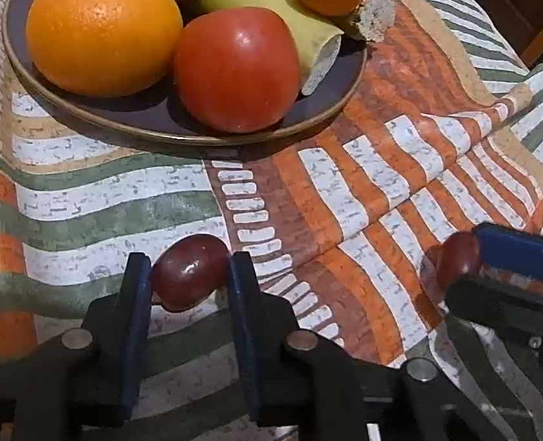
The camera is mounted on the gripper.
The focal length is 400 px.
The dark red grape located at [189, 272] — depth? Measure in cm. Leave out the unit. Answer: 11.4
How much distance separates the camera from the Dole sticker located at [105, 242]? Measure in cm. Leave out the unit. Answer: Not in this picture.
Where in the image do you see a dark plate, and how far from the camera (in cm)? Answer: [345, 84], 17.8 cm
